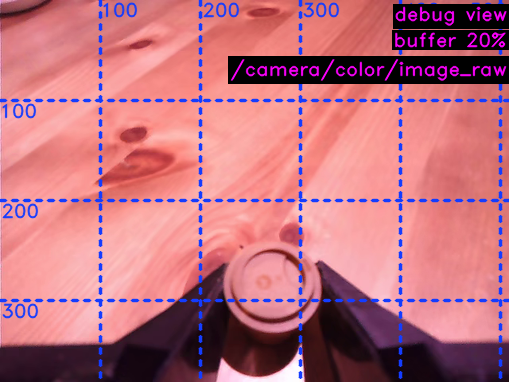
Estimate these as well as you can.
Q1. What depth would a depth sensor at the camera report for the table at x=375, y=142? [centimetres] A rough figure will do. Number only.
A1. 20

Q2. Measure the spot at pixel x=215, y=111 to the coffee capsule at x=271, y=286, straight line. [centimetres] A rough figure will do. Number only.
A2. 14

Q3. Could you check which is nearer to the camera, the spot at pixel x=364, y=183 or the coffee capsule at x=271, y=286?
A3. coffee capsule at x=271, y=286

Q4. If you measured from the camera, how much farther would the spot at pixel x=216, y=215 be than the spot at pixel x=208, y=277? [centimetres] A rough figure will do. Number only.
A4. 5

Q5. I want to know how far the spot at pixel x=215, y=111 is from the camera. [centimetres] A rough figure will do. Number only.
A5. 22

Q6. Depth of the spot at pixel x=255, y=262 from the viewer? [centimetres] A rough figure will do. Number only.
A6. 11

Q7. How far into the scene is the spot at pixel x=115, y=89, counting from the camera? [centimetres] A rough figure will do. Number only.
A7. 23

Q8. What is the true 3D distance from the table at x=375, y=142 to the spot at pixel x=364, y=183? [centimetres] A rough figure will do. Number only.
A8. 3

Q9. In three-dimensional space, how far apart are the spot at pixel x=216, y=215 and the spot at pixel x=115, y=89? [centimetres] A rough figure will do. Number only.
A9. 12

